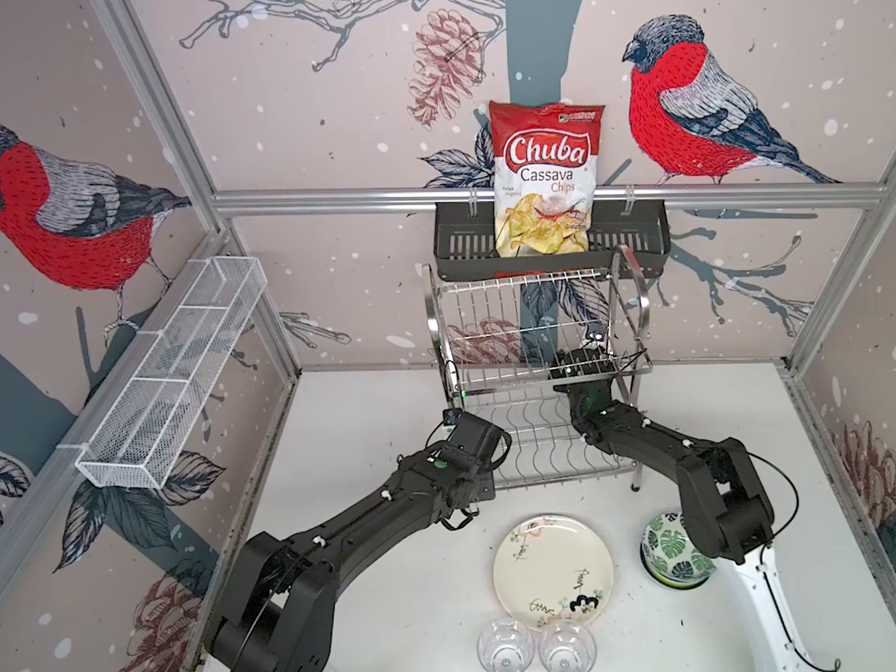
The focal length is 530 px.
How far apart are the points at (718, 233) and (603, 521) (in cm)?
60.0
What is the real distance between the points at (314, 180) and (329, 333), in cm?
36.3
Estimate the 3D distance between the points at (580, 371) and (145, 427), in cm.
62.9
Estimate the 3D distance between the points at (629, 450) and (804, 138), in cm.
62.6
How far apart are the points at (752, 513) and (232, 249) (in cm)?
99.4
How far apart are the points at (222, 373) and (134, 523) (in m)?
0.253
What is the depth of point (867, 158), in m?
0.911
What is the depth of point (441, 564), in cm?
92.7
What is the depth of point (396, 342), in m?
1.231
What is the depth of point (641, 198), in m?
0.931
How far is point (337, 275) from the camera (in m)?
1.093
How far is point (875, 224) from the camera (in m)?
0.974
